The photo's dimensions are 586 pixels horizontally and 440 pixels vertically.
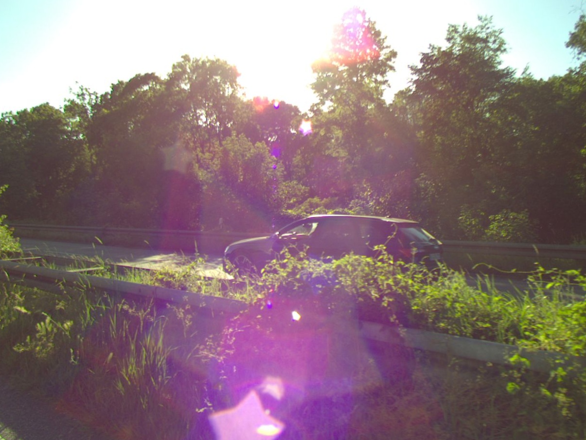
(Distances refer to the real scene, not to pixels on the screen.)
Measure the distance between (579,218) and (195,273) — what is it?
870 inches

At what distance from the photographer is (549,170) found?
26.1 meters

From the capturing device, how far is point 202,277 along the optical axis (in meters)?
11.3

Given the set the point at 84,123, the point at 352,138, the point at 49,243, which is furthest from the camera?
the point at 84,123

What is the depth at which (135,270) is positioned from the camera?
41.3 feet

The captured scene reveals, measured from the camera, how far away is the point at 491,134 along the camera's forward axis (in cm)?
2922

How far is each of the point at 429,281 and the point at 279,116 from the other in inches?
2881

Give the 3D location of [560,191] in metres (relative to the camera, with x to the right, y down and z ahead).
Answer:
(13.53, -1.45, 25.28)

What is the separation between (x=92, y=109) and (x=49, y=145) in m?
17.5

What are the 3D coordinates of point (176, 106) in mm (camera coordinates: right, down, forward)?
(-11793, -11108, 47858)

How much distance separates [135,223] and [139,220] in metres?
0.30

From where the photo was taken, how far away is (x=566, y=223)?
85.9ft

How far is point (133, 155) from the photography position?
82.5ft

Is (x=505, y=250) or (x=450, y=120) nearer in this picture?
(x=505, y=250)

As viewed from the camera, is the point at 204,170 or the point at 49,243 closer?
the point at 204,170

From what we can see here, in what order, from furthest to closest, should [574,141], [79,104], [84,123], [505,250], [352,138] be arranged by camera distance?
[84,123]
[79,104]
[352,138]
[574,141]
[505,250]

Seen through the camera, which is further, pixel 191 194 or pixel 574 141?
pixel 574 141

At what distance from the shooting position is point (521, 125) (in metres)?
26.5

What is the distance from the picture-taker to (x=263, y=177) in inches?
1010

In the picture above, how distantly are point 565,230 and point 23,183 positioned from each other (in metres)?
39.7

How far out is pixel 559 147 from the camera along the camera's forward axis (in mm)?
27046

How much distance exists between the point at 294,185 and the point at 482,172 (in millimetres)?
9915

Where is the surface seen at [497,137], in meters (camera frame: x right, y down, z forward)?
(11.39, -4.54, 27.69)
